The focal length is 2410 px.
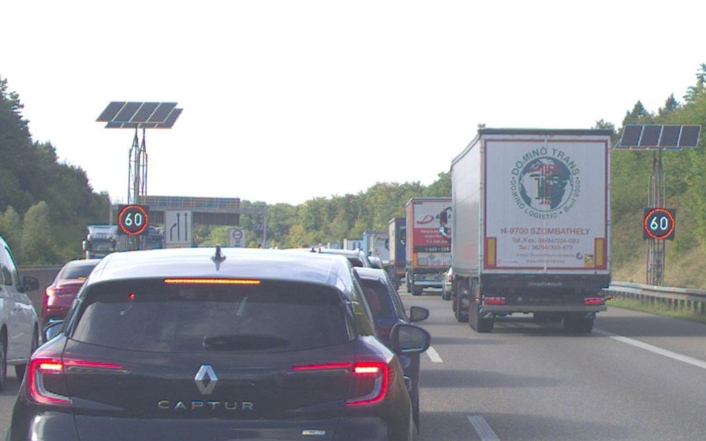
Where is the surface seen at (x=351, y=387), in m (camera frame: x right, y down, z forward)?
(-0.01, 0.68, 9.92)

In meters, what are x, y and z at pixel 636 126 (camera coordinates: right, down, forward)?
(5.43, -1.79, 46.20)

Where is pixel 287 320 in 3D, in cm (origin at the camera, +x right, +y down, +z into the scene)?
(-27, 41, 1001)

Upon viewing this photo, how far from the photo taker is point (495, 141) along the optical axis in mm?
46225

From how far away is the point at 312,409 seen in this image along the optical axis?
32.3 ft

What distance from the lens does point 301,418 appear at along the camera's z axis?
32.2 feet

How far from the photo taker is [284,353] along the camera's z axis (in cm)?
985

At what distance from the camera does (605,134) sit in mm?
46206

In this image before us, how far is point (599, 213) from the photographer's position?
152 feet

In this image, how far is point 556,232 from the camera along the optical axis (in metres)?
46.2

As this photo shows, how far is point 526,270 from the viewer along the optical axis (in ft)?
152

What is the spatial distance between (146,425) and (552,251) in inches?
1445

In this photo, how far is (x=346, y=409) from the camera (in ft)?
32.4
